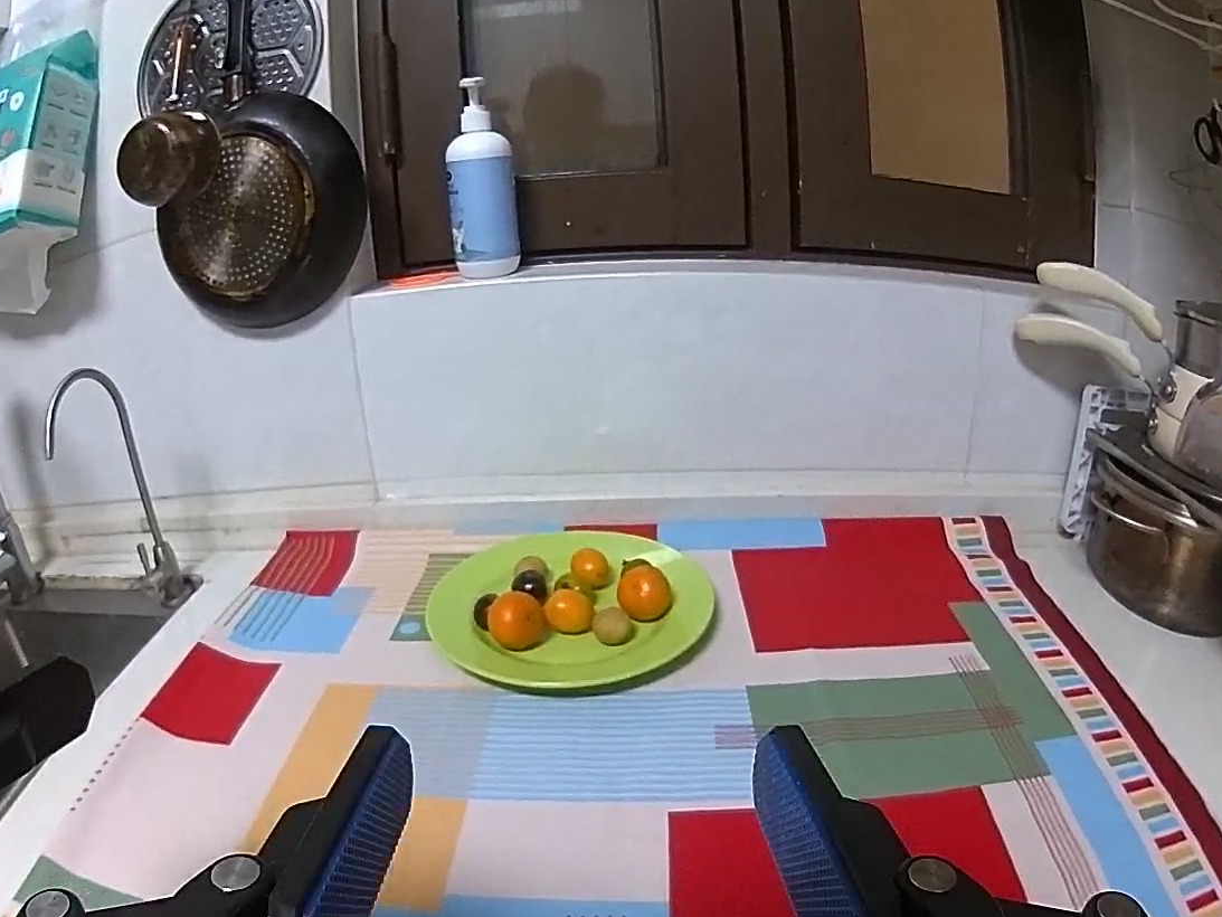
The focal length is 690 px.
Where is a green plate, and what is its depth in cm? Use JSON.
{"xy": [569, 663], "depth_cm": 46.9}
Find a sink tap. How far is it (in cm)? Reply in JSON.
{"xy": [166, 577], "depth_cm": 60.3}
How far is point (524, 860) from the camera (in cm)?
33.1
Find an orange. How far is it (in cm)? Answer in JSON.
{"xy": [643, 593], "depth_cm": 50.2}
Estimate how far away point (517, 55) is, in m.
0.53
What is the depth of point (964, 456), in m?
0.60
